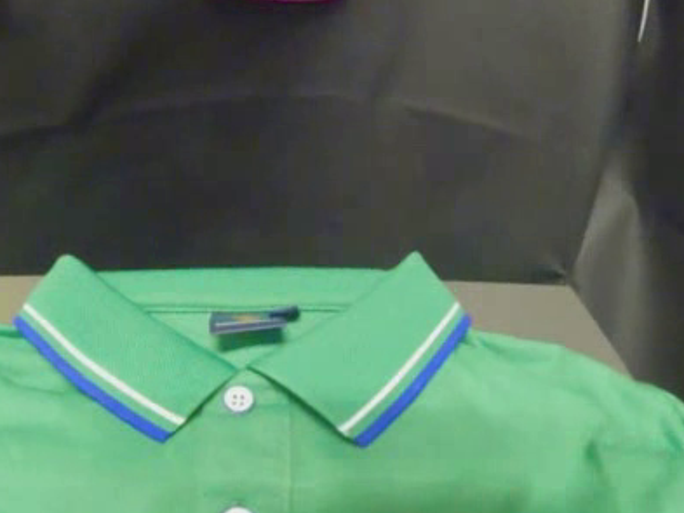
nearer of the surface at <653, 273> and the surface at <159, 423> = The surface at <159, 423>.
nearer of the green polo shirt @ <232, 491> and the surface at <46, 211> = The green polo shirt @ <232, 491>.
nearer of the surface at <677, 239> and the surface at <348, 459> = The surface at <348, 459>.
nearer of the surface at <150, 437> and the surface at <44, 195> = The surface at <150, 437>.
